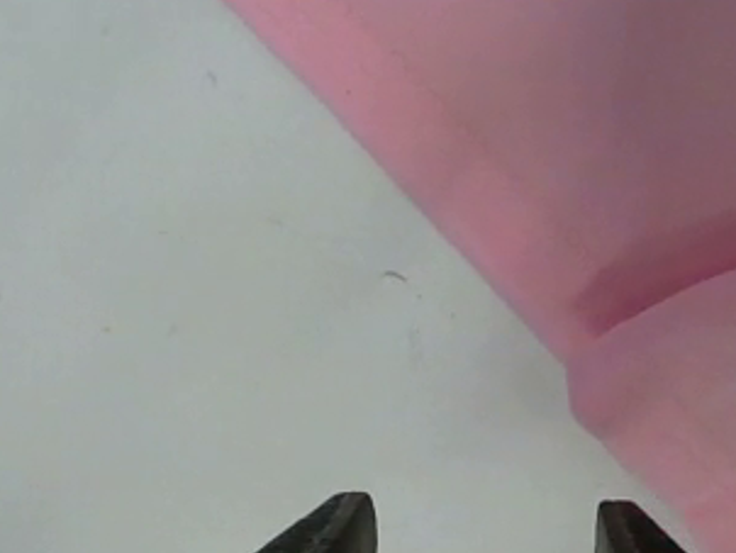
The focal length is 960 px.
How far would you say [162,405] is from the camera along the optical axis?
258mm

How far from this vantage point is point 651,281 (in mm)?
189

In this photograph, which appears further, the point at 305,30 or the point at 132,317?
the point at 132,317

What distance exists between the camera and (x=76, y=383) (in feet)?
0.869

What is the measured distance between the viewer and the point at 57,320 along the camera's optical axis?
0.256 metres

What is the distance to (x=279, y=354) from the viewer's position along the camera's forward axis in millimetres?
235

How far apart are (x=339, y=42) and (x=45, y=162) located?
0.081 metres

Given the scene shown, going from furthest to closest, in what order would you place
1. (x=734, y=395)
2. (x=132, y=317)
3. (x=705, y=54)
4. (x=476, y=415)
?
(x=132, y=317) > (x=476, y=415) > (x=734, y=395) > (x=705, y=54)

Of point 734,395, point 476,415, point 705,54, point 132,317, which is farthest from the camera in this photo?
point 132,317

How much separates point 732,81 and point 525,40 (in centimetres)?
3.8

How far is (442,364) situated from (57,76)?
0.335 feet

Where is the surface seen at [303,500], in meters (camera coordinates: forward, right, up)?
(0.256, -0.017, -0.060)

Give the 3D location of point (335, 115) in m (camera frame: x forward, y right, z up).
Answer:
(0.200, -0.006, 0.032)

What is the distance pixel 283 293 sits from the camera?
0.740 feet

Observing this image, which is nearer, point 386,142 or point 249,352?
point 386,142

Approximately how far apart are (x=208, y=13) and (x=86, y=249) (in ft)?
0.231

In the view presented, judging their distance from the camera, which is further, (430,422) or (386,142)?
(430,422)

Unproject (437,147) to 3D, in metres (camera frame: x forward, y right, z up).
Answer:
(0.194, 0.014, 0.025)

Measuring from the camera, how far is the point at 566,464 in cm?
21.8

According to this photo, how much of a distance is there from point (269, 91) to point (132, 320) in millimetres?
75

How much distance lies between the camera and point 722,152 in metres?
0.172

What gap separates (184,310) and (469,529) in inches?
3.50

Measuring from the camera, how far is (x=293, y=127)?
205 mm
